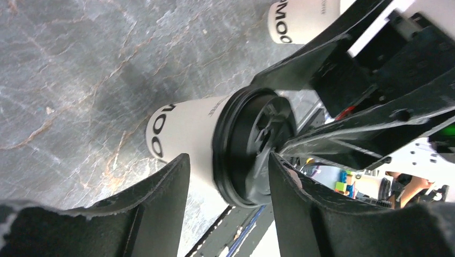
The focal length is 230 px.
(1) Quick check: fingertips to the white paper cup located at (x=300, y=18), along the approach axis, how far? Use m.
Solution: 0.234
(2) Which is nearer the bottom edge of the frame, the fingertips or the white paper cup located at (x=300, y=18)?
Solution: the fingertips
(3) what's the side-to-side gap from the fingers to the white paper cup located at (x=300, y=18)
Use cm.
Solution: right 9.8
